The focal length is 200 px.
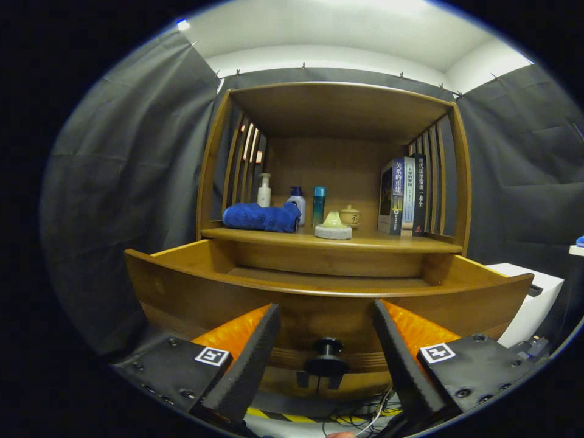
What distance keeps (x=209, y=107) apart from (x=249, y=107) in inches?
42.44

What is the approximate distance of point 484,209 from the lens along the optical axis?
86.3 centimetres

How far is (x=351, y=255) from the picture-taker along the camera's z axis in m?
0.464

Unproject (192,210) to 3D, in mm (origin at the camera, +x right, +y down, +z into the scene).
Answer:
(-644, -70, 1168)

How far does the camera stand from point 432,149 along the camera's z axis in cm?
43.9

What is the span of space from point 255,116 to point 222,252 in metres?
0.470

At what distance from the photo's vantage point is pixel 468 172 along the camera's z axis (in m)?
0.284

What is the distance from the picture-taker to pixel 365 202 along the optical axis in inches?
27.00

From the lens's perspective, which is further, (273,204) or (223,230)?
(273,204)

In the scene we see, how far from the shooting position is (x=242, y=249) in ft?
1.680

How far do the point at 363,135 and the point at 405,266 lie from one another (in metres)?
0.534

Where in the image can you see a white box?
(531, 301)

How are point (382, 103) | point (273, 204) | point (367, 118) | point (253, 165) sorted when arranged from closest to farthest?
1. point (382, 103)
2. point (367, 118)
3. point (253, 165)
4. point (273, 204)

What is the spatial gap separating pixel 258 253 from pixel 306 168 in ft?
1.355

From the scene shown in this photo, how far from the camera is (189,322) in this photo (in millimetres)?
177

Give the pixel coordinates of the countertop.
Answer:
[395, 242]

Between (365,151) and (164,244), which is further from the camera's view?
(164,244)

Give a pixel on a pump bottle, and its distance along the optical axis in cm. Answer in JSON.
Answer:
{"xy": [264, 190], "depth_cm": 67.1}

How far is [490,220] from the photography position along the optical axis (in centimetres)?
85.3

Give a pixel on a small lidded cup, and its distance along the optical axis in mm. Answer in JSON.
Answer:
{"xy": [350, 215], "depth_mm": 609}

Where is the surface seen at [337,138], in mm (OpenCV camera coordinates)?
(162, -359, 696)

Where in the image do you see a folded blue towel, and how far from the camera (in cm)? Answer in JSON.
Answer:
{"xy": [261, 217], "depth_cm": 44.0}

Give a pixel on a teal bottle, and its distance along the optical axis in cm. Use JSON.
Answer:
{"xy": [319, 205], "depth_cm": 64.5}
